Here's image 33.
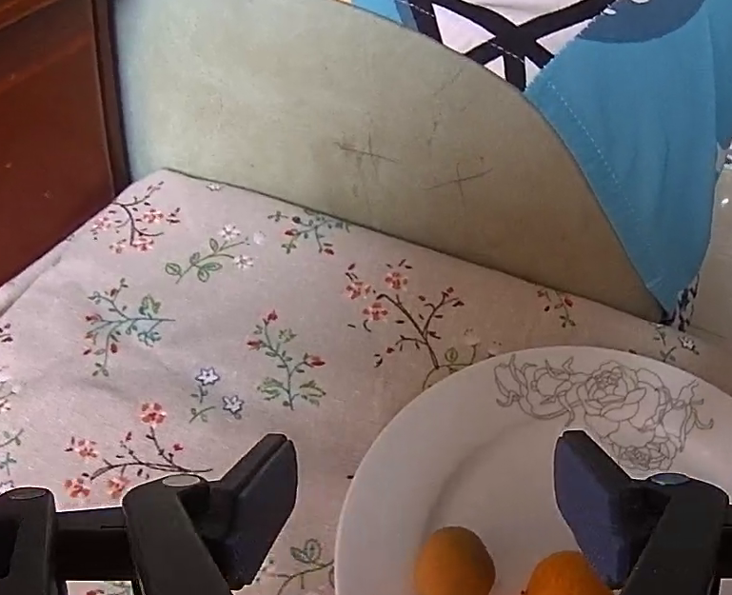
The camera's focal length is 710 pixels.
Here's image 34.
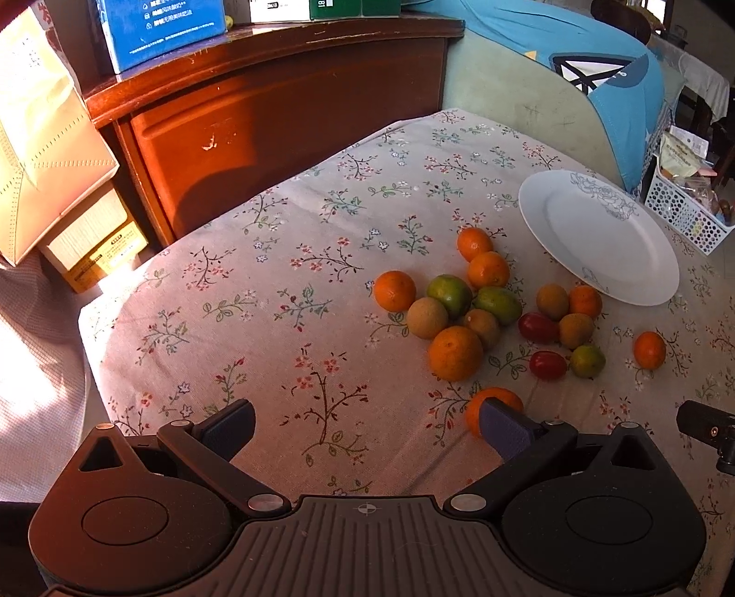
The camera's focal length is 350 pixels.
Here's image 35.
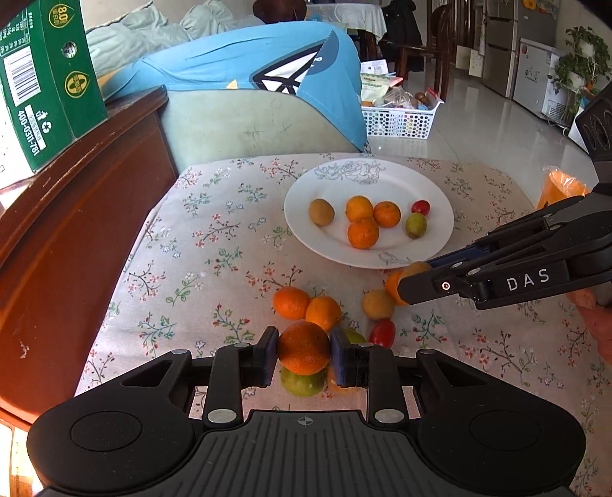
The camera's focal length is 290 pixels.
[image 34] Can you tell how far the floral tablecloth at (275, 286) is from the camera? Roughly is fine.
The floral tablecloth at (275, 286) has a depth from the camera of 27 centimeters.
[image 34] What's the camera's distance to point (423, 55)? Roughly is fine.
As far as I can tell, point (423, 55) is 39 centimeters from the camera.
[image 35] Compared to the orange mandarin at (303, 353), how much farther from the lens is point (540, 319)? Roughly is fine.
With the orange mandarin at (303, 353) set to zero depth, point (540, 319) sits at 8 centimeters.
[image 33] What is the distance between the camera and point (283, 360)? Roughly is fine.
Point (283, 360) has a depth from the camera of 31 centimeters.
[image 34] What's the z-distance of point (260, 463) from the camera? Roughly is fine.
Point (260, 463) has a depth from the camera of 18 centimeters.
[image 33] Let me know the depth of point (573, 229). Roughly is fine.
The z-distance from the camera to point (573, 229) is 32 centimeters.
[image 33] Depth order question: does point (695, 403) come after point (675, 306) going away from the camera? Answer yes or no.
No
